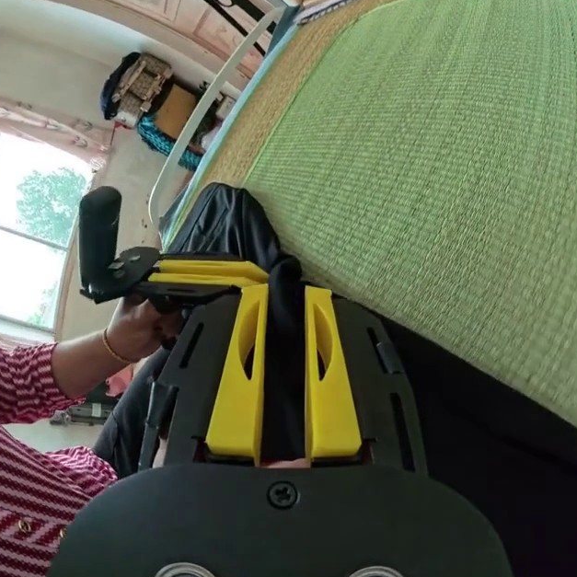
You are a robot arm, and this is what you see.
Find the depth of the point at [104, 125]. Roughly is fine. I'd say 8 ft.
I wonder if the point at [167, 170] is further away from the camera than the point at [120, 148]. no
Where along the depth axis is the point at [97, 101], counting from the camera? Roughly is fine. About 8 ft from the camera.
Tell me how far into the scene the point at [69, 295] sits, measured from the camera. Roughly is fine. Maybe 11 ft.
